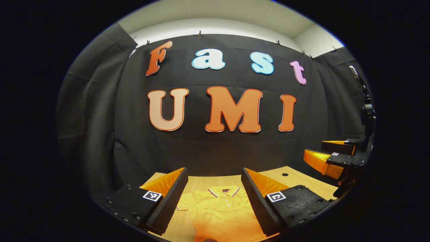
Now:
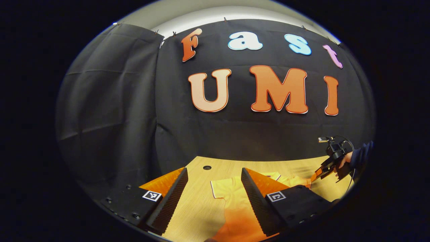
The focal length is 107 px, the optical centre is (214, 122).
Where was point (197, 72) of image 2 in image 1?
[157, 88]
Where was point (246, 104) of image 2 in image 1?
[200, 124]
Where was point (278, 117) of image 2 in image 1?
[231, 136]
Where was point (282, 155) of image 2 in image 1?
[237, 170]
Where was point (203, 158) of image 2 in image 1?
[160, 175]
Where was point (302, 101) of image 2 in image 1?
[255, 120]
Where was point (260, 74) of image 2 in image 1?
[216, 95]
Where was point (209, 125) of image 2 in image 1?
[165, 143]
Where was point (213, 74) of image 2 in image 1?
[171, 92]
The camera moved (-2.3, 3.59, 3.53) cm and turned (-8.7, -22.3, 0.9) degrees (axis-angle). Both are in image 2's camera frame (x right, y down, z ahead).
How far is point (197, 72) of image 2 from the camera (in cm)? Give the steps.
In image 1: (157, 88)
Lens distortion: too large to triangulate
Depth ≈ 74.0 cm
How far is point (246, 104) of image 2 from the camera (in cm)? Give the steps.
In image 1: (200, 124)
Lens distortion: too large to triangulate
Depth ≈ 66.1 cm
